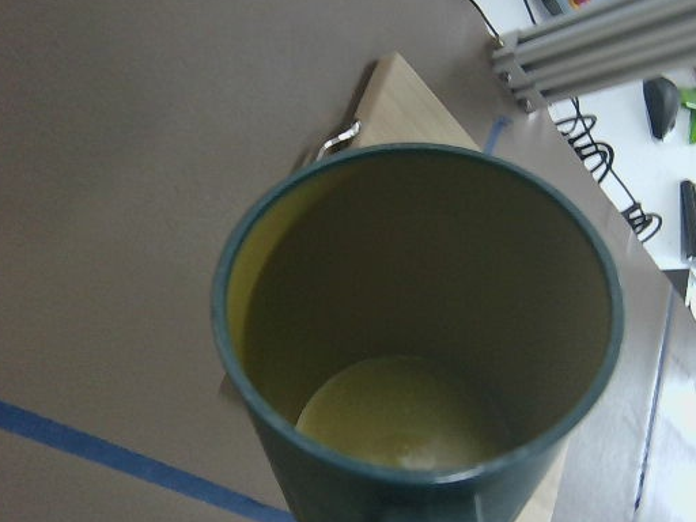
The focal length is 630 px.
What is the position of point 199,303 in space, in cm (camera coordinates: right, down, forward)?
(-7.2, 2.1, 30.9)

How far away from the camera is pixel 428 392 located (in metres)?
0.173

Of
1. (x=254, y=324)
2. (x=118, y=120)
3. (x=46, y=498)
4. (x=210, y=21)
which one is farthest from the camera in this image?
(x=210, y=21)

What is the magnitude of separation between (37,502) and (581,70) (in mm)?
484

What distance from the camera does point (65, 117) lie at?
281mm

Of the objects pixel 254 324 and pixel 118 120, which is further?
pixel 118 120

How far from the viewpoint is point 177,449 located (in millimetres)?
289

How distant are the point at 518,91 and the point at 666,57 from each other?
0.120 meters

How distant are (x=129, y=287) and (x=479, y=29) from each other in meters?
0.374

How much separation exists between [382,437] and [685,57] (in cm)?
44.5

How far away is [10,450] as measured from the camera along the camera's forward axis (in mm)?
245

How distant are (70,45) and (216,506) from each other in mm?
220

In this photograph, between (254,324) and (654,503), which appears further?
(654,503)

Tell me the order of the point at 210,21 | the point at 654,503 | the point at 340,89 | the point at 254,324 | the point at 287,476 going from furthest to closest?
the point at 654,503 > the point at 340,89 > the point at 210,21 > the point at 254,324 > the point at 287,476

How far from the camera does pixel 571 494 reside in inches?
19.72

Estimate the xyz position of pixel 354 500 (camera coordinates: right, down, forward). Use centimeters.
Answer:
(0.1, 3.6, 9.5)

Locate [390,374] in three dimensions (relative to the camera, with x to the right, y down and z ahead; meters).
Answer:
(0.012, 0.032, 0.177)

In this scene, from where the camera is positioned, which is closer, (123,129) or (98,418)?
(98,418)

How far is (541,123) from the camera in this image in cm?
57.1

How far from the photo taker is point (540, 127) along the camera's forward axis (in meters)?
0.569

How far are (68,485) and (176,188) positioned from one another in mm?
139

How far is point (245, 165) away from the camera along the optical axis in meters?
0.341

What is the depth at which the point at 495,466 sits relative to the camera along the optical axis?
0.087 meters
